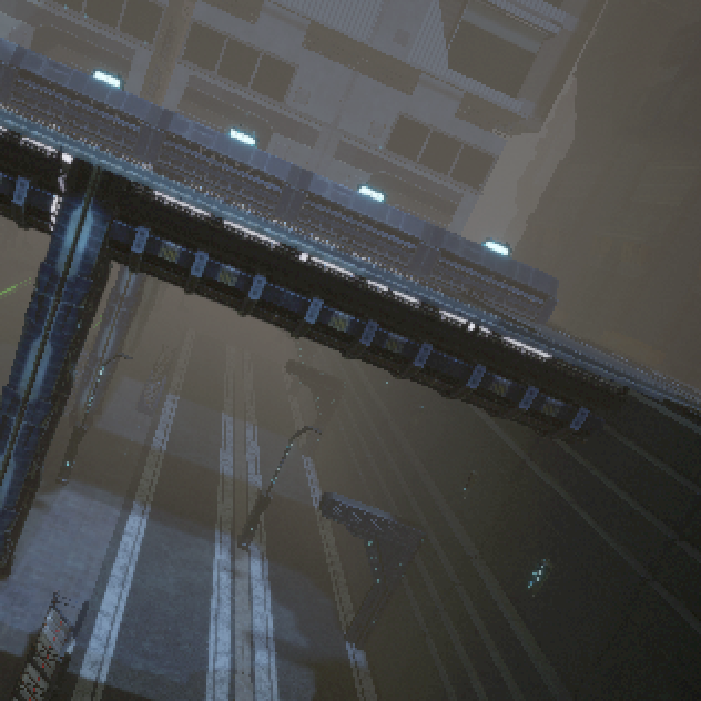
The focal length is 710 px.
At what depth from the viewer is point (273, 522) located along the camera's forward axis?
30827 mm

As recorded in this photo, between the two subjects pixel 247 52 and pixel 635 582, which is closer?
pixel 635 582

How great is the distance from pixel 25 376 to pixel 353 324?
7.48 metres

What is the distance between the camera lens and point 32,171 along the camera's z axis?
1426cm

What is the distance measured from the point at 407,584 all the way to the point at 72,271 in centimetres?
1509

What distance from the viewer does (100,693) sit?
53.9 feet

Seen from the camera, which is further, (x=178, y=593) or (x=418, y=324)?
(x=178, y=593)

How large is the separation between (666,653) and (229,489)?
72.4ft

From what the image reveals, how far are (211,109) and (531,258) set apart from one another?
2744 cm

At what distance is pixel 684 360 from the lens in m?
39.1

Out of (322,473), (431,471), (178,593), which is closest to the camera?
(178,593)

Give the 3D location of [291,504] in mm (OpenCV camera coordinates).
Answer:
(-2959, 7522, 33604)

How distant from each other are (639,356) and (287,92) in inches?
1161

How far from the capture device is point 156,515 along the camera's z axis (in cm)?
2649

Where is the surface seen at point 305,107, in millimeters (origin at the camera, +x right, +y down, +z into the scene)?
(-3751, -17032, 53462)

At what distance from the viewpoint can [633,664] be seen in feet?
45.5

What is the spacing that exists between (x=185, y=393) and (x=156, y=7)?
27460mm

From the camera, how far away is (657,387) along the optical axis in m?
20.9

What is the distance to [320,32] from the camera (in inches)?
2140

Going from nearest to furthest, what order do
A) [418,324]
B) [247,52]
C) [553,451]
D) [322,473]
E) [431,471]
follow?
[418,324]
[553,451]
[431,471]
[322,473]
[247,52]

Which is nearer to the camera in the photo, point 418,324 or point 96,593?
point 418,324

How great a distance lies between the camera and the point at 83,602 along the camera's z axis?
19.5 metres

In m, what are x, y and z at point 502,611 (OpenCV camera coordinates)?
(3.68, 6.59, 17.96)
